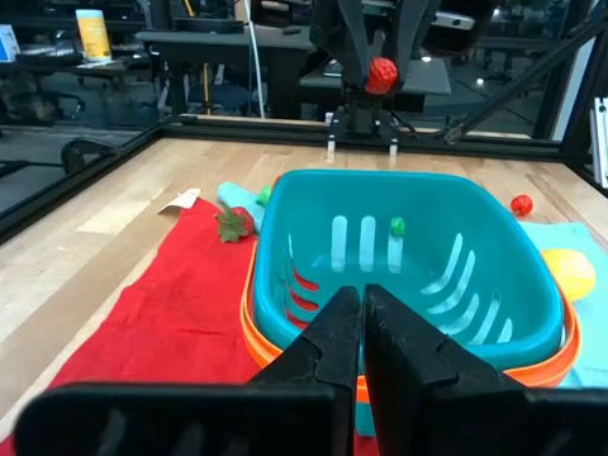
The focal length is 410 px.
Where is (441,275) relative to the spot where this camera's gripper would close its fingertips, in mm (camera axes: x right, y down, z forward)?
(105, 21, 243)

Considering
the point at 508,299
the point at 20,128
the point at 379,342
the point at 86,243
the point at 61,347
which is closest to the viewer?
the point at 379,342

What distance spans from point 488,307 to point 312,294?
5.44 inches

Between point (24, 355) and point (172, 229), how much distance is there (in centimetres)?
17.9

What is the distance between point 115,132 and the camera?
11.333ft

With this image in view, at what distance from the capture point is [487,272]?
0.923 feet

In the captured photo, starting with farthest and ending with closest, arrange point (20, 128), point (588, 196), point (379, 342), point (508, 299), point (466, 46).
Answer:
point (20, 128) > point (588, 196) > point (466, 46) > point (508, 299) > point (379, 342)

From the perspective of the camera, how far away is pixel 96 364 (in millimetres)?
272

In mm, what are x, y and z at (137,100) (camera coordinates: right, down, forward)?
(-1412, -1083, 3554)

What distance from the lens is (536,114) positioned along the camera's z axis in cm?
366.8

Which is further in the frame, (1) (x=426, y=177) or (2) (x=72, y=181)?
(2) (x=72, y=181)

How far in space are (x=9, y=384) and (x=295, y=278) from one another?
0.206 meters

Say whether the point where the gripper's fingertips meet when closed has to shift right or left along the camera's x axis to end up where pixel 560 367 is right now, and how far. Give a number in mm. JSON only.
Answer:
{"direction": "right", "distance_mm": 97}

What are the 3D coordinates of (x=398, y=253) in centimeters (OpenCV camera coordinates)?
(8.8, 2.4, 37.9)

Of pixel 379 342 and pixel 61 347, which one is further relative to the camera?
pixel 61 347

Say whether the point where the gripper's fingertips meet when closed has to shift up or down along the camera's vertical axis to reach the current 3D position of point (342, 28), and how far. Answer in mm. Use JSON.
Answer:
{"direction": "up", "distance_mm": 157}

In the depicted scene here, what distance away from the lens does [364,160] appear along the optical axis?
2.180ft

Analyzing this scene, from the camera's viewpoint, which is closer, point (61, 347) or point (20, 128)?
point (61, 347)

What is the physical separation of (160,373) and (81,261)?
0.565 ft

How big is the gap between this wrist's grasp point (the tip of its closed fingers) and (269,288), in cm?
10.1

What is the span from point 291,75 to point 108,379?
2.854 feet

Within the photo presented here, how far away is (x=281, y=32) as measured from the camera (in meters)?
1.075

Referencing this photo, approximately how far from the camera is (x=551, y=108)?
3.464 metres

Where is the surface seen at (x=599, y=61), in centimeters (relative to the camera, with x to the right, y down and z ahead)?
(45.6, -25.7, 60.8)

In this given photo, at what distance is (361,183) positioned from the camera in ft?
1.176

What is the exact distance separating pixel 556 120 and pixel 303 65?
3.372 meters

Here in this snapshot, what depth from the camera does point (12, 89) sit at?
3.534 meters
